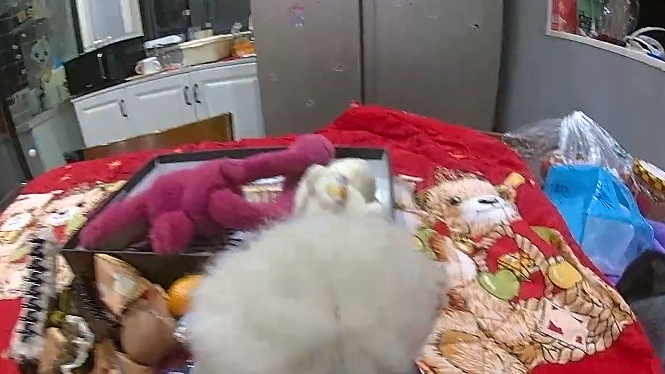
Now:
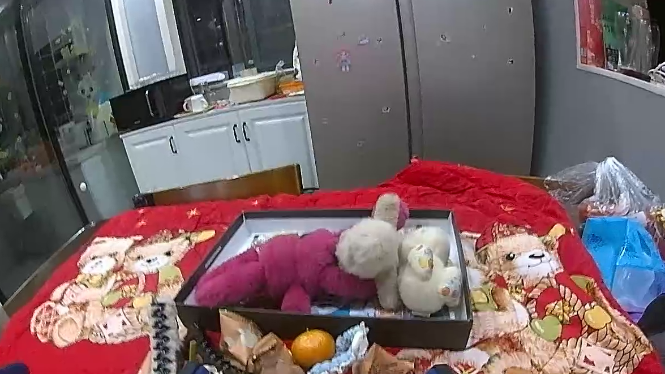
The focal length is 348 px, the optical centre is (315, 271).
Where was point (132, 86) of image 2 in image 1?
[86, 49]
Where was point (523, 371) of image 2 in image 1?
[466, 336]
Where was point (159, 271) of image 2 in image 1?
[67, 222]
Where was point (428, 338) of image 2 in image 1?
hidden
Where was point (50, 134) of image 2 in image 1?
[0, 99]
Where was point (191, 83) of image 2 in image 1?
[146, 46]
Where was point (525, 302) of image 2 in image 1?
[472, 253]
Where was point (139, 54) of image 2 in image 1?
[96, 17]
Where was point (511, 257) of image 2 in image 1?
[456, 202]
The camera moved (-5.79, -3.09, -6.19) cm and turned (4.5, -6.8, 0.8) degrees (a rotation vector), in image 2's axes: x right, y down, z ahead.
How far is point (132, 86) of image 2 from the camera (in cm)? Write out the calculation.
Same point in image 1: (86, 49)
Lens distortion: too large to triangulate
Estimated depth ≈ 191.1 cm
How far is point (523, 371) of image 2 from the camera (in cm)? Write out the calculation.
Same point in image 1: (466, 336)
Lens distortion: too large to triangulate
Estimated depth ≈ 26.6 cm
